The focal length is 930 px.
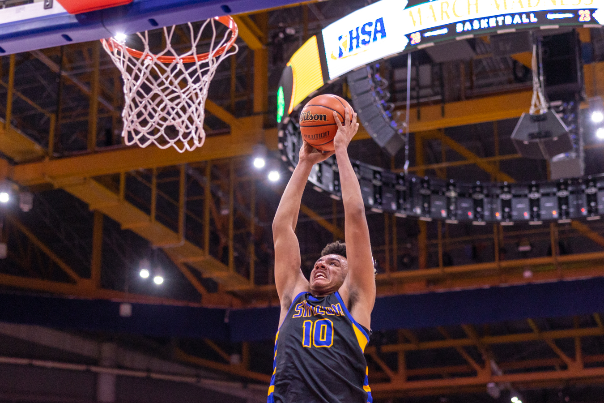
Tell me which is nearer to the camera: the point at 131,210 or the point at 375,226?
the point at 131,210

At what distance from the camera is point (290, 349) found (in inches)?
165

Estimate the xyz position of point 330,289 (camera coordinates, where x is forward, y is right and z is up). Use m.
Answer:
(4.40, 0.13, -0.42)

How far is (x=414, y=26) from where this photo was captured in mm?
9658

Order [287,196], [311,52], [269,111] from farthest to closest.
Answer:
[269,111]
[311,52]
[287,196]

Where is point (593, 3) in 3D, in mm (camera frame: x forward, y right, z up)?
(9132, 2837, 1920)

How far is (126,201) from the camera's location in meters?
16.3

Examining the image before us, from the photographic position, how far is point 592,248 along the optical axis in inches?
924

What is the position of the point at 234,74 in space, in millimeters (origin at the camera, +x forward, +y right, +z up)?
(15419, -1110, 2083)

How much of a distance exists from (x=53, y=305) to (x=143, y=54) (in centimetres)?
1222

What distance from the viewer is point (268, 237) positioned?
20.9 m

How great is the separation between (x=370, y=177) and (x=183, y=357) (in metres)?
12.7

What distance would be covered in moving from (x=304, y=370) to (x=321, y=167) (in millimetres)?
9856

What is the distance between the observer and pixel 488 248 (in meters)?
22.9

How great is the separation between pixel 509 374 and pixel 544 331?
1462mm

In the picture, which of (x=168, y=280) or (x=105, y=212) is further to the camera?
(x=168, y=280)

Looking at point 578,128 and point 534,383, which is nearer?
point 578,128

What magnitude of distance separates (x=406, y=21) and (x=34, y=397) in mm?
17202

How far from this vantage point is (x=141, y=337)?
85.9ft

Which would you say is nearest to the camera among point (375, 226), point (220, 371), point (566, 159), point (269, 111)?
point (566, 159)

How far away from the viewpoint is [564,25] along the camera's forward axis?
911 centimetres

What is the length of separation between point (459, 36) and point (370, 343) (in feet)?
50.5

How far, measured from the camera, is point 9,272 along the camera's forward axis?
80.0 feet
